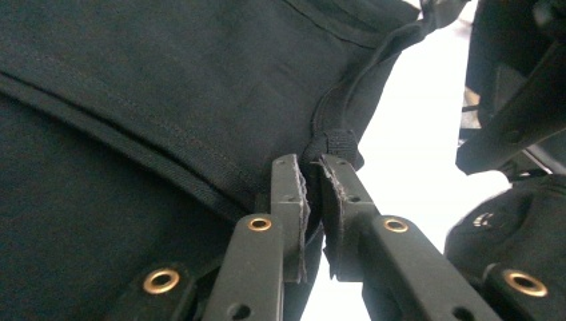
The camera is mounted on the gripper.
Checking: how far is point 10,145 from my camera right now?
Roughly 10.7cm from the viewpoint.
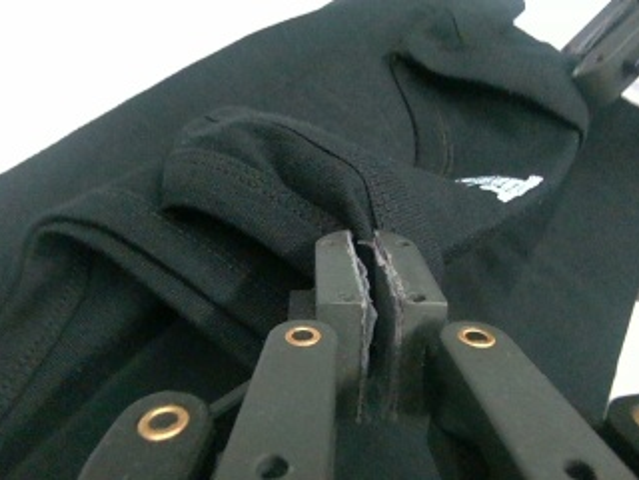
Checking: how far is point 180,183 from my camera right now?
Roughly 12.2cm from the viewpoint.
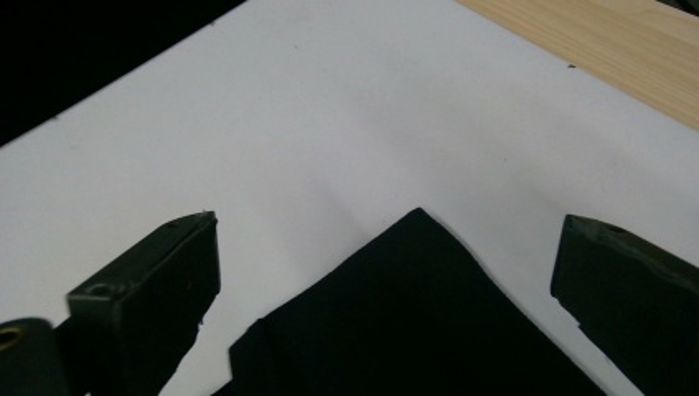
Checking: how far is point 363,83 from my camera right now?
Roughly 20.4cm from the viewpoint.
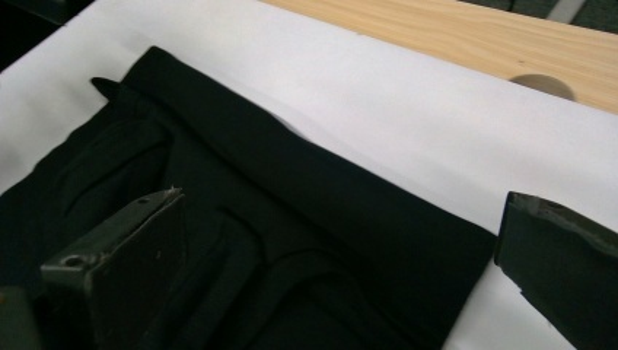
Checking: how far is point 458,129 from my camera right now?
Roughly 21.5cm from the viewpoint.
